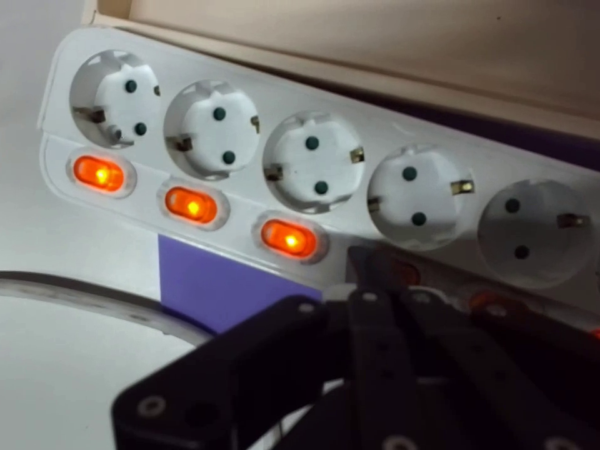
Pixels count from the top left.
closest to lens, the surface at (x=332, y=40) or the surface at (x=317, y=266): the surface at (x=317, y=266)
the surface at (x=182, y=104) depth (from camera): 187 millimetres
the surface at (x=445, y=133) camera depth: 166 millimetres
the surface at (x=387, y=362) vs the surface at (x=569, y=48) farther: the surface at (x=569, y=48)
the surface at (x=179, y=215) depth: 184 millimetres
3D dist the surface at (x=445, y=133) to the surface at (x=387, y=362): 101 millimetres
